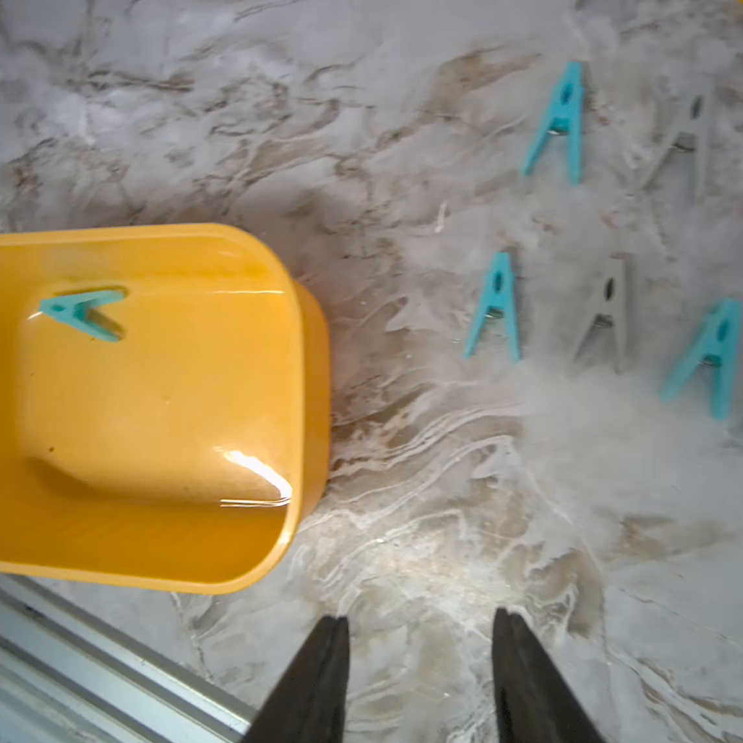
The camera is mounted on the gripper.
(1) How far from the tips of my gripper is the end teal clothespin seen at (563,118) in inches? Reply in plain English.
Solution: Distance is 9.2 inches.
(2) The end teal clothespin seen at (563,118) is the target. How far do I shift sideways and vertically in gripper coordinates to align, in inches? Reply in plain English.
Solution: The gripper should go 2.8 inches to the right and 4.1 inches up.
